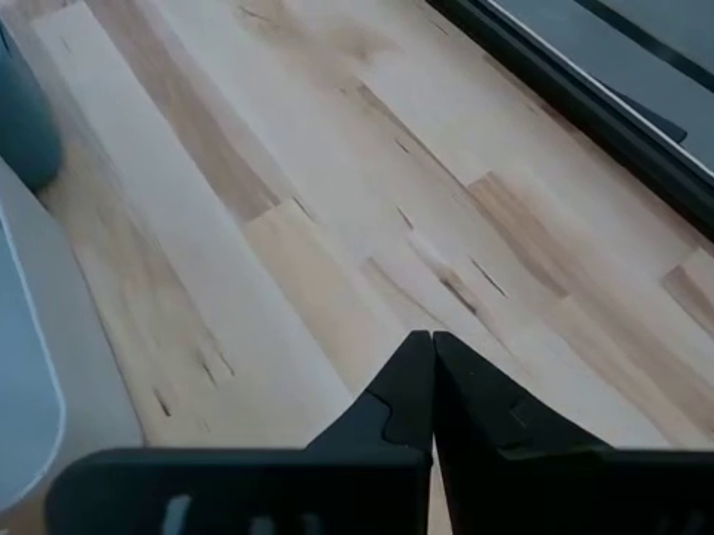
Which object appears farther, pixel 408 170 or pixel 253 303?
pixel 408 170

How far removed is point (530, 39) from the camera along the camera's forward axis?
342mm

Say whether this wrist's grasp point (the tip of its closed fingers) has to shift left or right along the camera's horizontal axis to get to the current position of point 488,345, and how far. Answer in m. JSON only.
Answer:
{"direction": "right", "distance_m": 0.054}

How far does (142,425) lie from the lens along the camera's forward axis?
247 millimetres

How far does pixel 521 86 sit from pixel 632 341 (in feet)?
0.646

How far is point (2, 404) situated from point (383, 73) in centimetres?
31.0

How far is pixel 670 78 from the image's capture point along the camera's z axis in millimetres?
1715

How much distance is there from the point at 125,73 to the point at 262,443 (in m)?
0.293

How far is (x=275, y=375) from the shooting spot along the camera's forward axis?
254 millimetres

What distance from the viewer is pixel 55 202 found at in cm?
31.4

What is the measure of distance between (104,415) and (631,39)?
7.273ft

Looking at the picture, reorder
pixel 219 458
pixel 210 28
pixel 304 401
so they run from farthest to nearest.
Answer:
pixel 210 28
pixel 304 401
pixel 219 458

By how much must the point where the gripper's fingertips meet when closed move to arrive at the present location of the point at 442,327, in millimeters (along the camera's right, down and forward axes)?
(30, 14, 153)

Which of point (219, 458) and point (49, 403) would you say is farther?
point (49, 403)

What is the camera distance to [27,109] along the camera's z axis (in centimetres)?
28.7

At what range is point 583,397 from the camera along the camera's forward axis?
23.9cm

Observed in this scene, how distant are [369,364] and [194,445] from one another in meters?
0.095

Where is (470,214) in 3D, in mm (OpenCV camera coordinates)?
(71, -33, 295)

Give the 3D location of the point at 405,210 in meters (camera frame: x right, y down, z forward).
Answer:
(0.031, -0.035, 0.298)

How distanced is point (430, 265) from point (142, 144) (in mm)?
212

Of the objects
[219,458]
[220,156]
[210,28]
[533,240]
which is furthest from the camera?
[210,28]

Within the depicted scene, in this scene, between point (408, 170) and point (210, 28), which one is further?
point (210, 28)

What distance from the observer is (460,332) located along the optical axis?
25.9 cm

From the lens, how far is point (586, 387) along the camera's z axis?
241mm

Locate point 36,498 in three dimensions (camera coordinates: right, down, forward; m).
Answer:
(-0.102, 0.074, 0.158)

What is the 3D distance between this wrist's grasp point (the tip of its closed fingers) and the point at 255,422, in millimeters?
162

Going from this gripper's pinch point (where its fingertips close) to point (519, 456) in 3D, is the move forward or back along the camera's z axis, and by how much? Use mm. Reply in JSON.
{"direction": "back", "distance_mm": 53}
